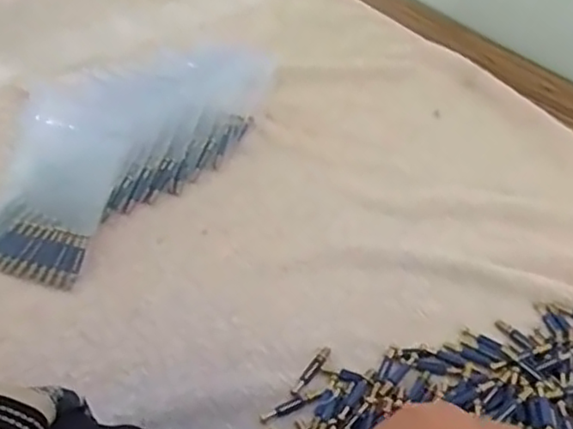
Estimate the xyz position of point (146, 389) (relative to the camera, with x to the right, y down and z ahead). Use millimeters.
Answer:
(-84, 105, 391)

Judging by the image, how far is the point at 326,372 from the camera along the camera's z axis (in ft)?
1.338

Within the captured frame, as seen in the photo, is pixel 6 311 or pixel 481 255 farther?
pixel 481 255

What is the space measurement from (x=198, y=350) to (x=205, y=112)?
209 mm

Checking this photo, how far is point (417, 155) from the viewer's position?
1.819ft

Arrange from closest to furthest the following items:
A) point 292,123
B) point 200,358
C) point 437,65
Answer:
point 200,358
point 292,123
point 437,65

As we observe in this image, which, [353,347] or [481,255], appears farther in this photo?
[481,255]

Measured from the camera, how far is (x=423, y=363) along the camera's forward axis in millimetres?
415

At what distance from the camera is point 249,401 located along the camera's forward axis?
0.391 metres

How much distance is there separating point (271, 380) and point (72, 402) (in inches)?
5.25

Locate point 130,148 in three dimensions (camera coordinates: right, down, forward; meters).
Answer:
(-0.117, -0.050, 0.487)

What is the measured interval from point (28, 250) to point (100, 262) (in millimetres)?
50

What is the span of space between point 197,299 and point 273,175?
12.8 centimetres

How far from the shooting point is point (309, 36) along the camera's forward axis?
66.8cm

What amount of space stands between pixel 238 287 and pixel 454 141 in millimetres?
241

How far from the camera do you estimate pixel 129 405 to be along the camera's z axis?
1.251 ft

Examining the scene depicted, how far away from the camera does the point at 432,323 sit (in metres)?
0.442

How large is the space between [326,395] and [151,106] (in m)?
0.256

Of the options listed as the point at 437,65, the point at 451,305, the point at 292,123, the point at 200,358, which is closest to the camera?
the point at 200,358

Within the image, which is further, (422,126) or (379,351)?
(422,126)

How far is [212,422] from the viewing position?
379mm

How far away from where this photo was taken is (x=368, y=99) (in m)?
0.604

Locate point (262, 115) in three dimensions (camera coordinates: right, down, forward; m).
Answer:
(-0.021, -0.087, 0.575)
